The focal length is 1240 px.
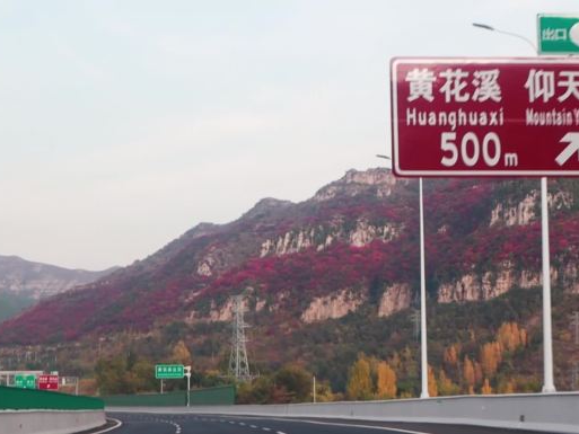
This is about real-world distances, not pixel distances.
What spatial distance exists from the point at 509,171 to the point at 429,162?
1.58m

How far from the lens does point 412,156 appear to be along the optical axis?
79.2ft

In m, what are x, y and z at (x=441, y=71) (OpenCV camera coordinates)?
(3.01, -2.87, 24.38)

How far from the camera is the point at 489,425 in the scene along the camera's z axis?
3283 centimetres

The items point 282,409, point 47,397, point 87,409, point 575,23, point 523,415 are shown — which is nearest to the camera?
point 575,23

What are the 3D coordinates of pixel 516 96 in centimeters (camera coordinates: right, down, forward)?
(447, -238, 2433)

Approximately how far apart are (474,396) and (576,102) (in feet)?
43.3

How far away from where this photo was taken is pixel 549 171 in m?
24.5

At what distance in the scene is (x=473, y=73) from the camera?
79.7 feet

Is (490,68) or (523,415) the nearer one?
(490,68)

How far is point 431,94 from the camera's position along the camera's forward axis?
24401 mm

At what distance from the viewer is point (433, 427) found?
34.2 m

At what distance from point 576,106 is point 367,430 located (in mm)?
12453

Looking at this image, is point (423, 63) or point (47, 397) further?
point (47, 397)

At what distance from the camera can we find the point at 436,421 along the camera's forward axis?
39590mm

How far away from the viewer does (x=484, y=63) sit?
24299 millimetres

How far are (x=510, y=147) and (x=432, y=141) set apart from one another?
5.09 feet

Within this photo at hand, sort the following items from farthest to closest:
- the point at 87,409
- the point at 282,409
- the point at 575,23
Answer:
the point at 282,409
the point at 87,409
the point at 575,23

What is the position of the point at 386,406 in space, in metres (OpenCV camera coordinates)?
(3.82, 7.46, 48.66)

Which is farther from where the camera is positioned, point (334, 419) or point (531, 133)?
point (334, 419)

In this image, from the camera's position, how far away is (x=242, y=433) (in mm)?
33605

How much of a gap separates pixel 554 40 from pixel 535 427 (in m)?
9.43

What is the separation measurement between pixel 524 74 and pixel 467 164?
2.09m
